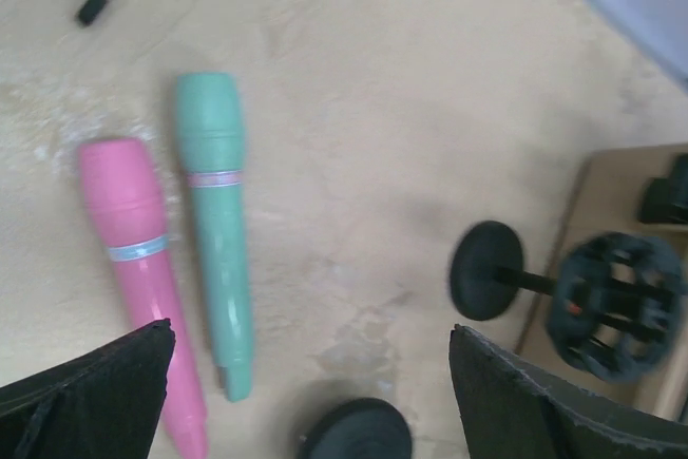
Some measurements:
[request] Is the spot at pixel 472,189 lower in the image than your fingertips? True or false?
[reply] False
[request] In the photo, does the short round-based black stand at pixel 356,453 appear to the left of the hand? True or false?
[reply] False
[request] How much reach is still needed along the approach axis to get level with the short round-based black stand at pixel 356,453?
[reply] 4.9 cm
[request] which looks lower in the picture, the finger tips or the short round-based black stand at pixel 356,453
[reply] The short round-based black stand at pixel 356,453
